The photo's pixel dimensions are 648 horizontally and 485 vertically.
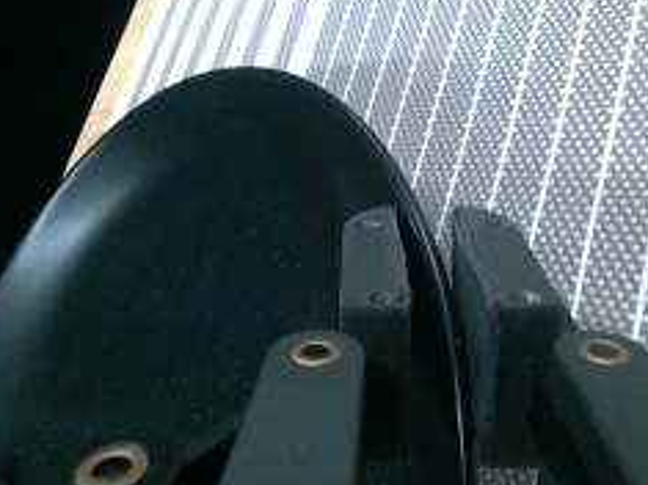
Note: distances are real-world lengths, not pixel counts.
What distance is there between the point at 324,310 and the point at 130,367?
0.09 metres

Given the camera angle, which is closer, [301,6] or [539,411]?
[539,411]

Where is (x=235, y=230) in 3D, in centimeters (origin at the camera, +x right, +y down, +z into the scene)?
(-2.6, -0.4, 18.3)

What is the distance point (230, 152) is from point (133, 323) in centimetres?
6.7

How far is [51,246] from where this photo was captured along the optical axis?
227mm

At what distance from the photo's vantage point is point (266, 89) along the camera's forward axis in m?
0.17

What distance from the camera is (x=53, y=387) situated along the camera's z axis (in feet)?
0.70

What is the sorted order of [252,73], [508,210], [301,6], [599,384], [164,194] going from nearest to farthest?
[599,384] < [508,210] < [252,73] < [164,194] < [301,6]

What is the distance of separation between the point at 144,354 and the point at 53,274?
52 mm

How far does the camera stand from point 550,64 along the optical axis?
0.14 metres

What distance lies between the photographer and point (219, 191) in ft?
0.62

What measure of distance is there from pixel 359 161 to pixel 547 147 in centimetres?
4.4

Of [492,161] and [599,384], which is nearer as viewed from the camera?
[599,384]

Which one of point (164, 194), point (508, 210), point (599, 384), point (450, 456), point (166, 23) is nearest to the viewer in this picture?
point (599, 384)

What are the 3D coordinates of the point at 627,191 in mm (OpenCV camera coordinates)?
(63, -11, 119)

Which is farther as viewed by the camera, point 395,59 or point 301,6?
point 301,6

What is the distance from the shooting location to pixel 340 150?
0.481 ft

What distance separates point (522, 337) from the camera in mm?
74

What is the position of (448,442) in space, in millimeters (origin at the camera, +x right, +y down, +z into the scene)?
(18, 29, 85)

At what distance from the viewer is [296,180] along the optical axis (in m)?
0.17

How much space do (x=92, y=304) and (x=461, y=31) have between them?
15.2cm

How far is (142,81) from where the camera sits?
1.012 ft
